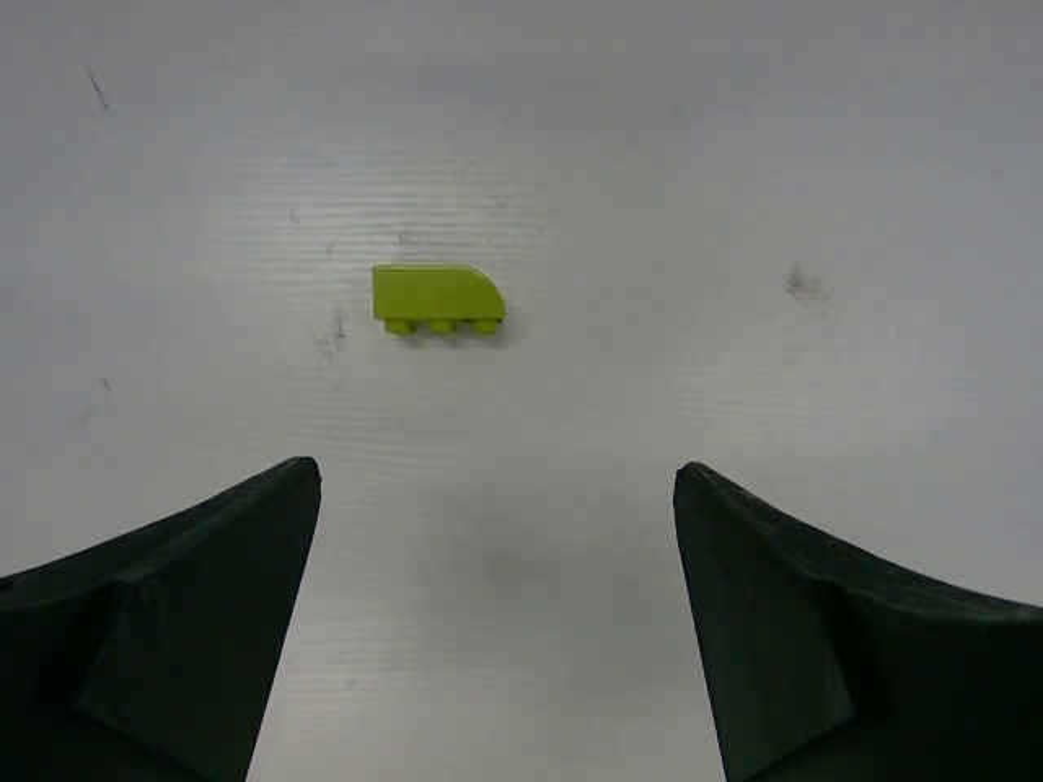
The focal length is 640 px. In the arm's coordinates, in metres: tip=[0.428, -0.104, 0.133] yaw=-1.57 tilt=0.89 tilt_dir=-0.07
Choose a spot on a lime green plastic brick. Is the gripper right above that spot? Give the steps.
Lime green plastic brick: pixel (444, 297)
Where the gripper would land: (478, 443)
Offset right in the image ≈ -0.013 m
Offset up in the image ≈ 0.053 m
Image right, in the arm's axes = (cos(yaw), sin(yaw)) = (cos(-1.57), sin(-1.57)) = (0.001, -1.000)
Image up, in the arm's axes = (-sin(yaw), cos(yaw)) = (1.000, 0.001)
Move = offset right × image right + offset up × image up = -0.013 × (0.001, -1.000) + 0.053 × (1.000, 0.001) = (0.053, 0.013) m
Goal = tip + move = (0.428, -0.104) + (0.053, 0.013) = (0.481, -0.091) m
Length of the move = √(0.053² + 0.013²) = 0.055 m
Lined up (within 0.02 m)? 0.055 ≥ 0.02, so no
